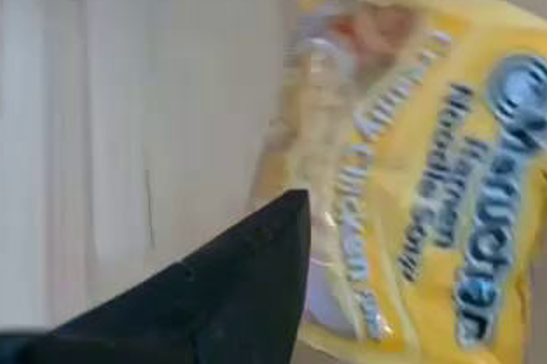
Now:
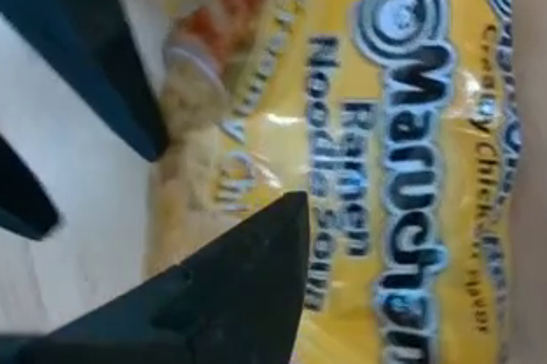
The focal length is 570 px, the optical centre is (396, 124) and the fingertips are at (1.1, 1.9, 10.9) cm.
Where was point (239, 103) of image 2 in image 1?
[371, 107]
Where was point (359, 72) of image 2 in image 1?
[482, 119]
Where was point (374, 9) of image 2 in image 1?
[504, 76]
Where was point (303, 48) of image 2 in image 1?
[441, 86]
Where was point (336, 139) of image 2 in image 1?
[451, 160]
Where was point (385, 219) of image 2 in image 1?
[469, 226]
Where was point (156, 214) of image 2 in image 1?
[266, 170]
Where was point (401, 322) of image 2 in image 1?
[472, 303]
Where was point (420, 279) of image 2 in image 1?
[493, 274]
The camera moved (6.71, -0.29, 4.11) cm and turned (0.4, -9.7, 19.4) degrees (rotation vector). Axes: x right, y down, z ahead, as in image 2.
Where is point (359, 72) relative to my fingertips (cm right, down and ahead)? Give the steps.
Same point in image 1: (482, 119)
Lens distortion: small
With the camera's turn undone = (482, 119) rotated by (-0.4, 9.7, -19.4) degrees = (576, 77)
Parallax in x = 576 - 359 = 217 px
Pixels from centre = 576 - 396 = 180 px
Depth = (focal length × move right - pixels from centre × move ahead) / parallax = (570 × 6.71 - 180 × 4.11) / 217 = (3824.7 - 739.8) / 217 = 3084.9 / 217 = 14.2 cm
Right of the camera = (x - centre x) × depth / focal length = (359 - 396) × 14.2 / 570 = -0.9 cm
Down from the camera = (y - centre y) × depth / focal length = (72 - 124) × 14.2 / 570 = -1.3 cm
Offset = (right, down, depth) - fingertips = (-0.9, -1.3, 14.2) - (1.1, 1.9, 10.9) = (-2.0, -3.2, 3.3) cm
Would the fingertips close on that exact spot? no
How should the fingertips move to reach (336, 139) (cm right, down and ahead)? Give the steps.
Same point in image 1: (451, 160)
Lens distortion: small
With the camera's turn undone = (451, 160) rotated by (-0.4, 9.7, -19.4) degrees = (559, 128)
Parallax in x = 559 - 336 = 223 px
Pixels from centre = 559 - 396 = 163 px
Depth = (focal length × move right - pixels from centre × move ahead) / parallax = (570 × 6.71 - 163 × 4.11) / 223 = (3824.7 - 669.93) / 223 = 3154.77 / 223 = 14.1 cm
Right of the camera = (x - centre x) × depth / focal length = (336 - 396) × 14.1 / 570 = -1.5 cm
Down from the camera = (y - centre y) × depth / focal length = (139 - 124) × 14.1 / 570 = 0.4 cm
Offset = (right, down, depth) - fingertips = (-1.5, 0.4, 14.1) - (1.1, 1.9, 10.9) = (-2.6, -1.5, 3.2) cm
Would the fingertips close on that exact spot? no
